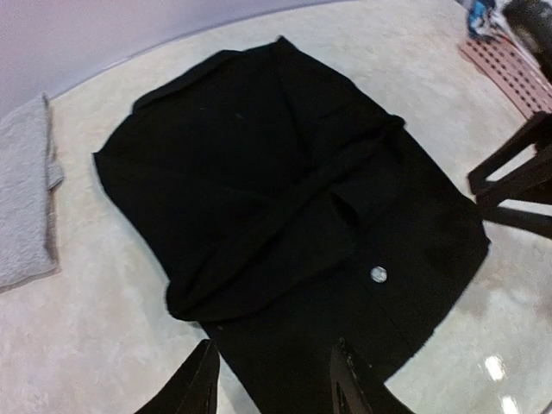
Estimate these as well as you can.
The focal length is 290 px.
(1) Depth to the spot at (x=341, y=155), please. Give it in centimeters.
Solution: 23.6 cm
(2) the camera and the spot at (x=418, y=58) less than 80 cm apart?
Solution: yes
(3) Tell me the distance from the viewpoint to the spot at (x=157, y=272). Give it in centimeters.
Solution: 26.1 cm
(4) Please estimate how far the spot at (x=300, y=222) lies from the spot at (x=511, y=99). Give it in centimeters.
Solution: 45.9 cm
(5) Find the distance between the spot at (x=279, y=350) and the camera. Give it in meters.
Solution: 0.228 m
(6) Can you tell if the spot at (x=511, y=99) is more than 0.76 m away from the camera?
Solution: no
